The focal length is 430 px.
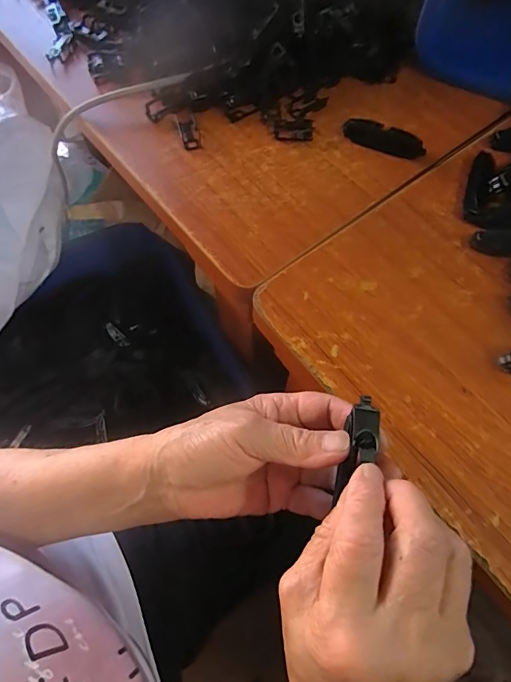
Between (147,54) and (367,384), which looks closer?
(367,384)

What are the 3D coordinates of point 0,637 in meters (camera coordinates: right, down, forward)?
(-0.123, 0.143, 0.208)

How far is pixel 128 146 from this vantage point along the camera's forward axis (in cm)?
44.2

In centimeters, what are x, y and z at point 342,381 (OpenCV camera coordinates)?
(6.7, 3.1, 32.9)

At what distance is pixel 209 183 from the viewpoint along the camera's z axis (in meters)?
0.411

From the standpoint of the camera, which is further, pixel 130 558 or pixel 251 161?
pixel 130 558

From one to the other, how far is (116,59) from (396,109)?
1.011 feet

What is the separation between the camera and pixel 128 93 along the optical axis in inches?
17.55

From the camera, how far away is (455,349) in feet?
1.119

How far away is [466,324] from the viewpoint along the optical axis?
0.351 m

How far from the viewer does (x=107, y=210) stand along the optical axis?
671 millimetres

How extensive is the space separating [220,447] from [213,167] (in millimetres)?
288

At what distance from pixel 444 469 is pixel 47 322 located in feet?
2.287

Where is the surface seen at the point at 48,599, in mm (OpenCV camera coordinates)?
(-120, 149, 249)

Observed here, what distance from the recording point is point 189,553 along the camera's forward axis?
537mm

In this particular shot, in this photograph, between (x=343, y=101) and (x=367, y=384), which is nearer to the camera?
(x=367, y=384)

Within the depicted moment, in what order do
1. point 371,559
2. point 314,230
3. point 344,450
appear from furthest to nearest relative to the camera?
point 314,230 → point 344,450 → point 371,559

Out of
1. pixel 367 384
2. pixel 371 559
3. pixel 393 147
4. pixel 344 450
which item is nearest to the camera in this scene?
pixel 371 559

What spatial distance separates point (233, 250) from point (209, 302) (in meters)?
0.458

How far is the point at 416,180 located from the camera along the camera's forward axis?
16.48 inches

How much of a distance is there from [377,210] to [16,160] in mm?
529

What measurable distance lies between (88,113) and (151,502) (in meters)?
0.395

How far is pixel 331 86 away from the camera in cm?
47.2
